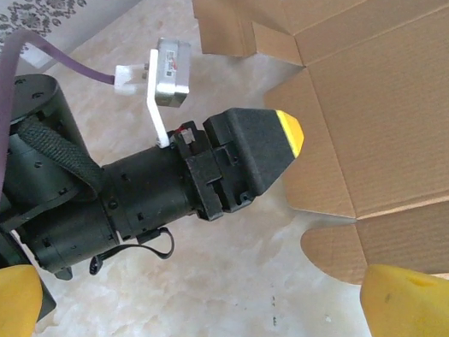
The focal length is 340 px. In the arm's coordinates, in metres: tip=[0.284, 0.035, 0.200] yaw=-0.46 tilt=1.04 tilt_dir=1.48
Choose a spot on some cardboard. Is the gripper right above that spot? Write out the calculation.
Cardboard: at (388, 74)
Going straight down, the gripper lands at: (340, 311)
Gap right in the image ≈ 0.074 m
Gap up in the image ≈ 0.178 m
Image right, in the arm's axes = (cos(yaw), sin(yaw)) = (cos(-0.46), sin(-0.46)) = (0.896, -0.444)
Image up, in the arm's axes = (-sin(yaw), cos(yaw)) = (0.444, 0.896)
Move = gap right × image right + gap up × image up = 0.074 × (0.896, -0.444) + 0.178 × (0.444, 0.896) = (0.145, 0.127) m
New position = tip + move = (0.284, 0.035) + (0.145, 0.127) = (0.429, 0.162) m
Length of the move = √(0.145² + 0.127²) = 0.193 m
Lined up (within 0.02 m)? 0.193 ≥ 0.02, so no
